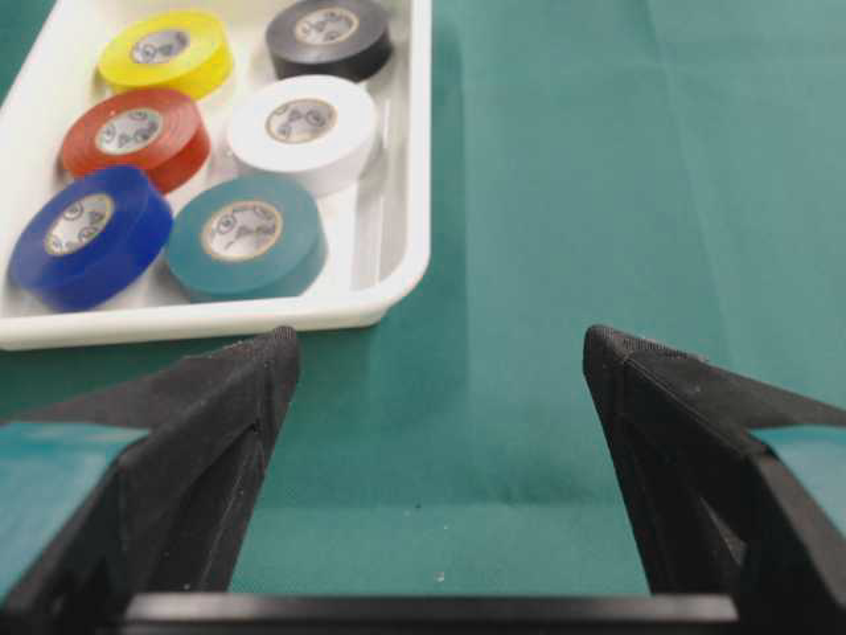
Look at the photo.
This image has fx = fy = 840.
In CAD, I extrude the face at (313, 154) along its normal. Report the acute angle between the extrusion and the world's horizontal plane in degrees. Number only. 87
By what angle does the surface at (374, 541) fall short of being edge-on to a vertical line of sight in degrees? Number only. 90
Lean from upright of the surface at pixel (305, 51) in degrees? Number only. 88
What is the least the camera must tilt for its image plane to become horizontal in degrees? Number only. 40
